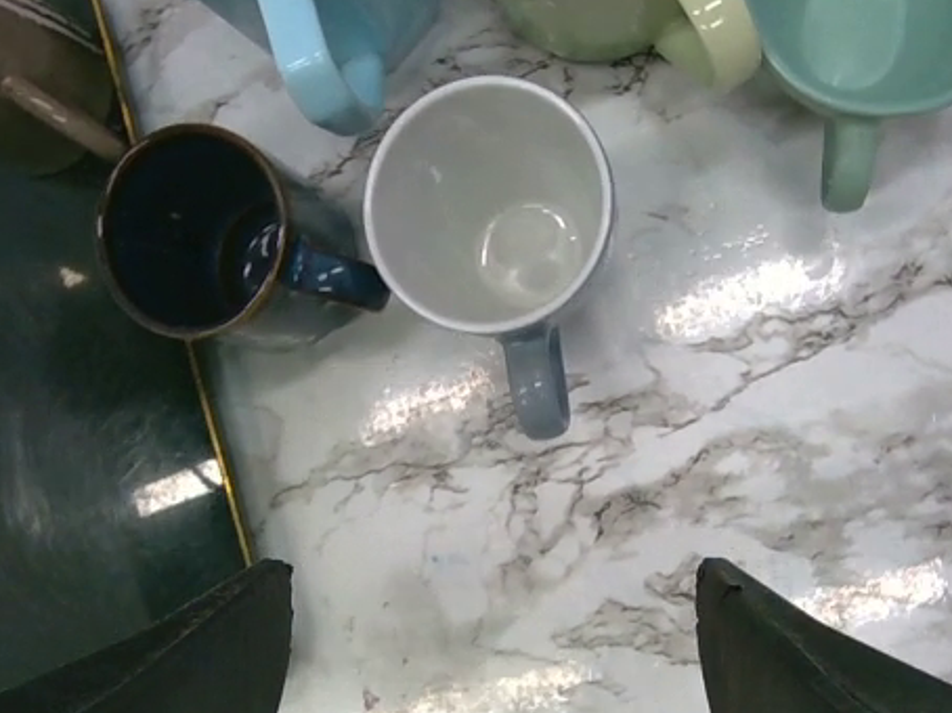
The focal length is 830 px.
**Question:** Is the closest approach of the TCP's axis to the mug located at (489, 183) within 5 centimetres? Answer in JSON.
**Answer:** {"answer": true}

**Question:** From the wrist camera, does the teal cup located at (871, 42) show up left or right of the gripper? Answer in JSON.
**Answer:** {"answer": "right"}

**Question:** How much more must the gripper move forward for its fingers to be level with the mug located at (489, 183)? Use centimeters. Answer in JSON.
**Answer:** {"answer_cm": 17.1}

**Question:** How far is the teal cup located at (871, 42) beyond where the jaws currently end, along the gripper axis? Use centimeters. Answer in JSON.
**Answer:** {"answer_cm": 21.6}

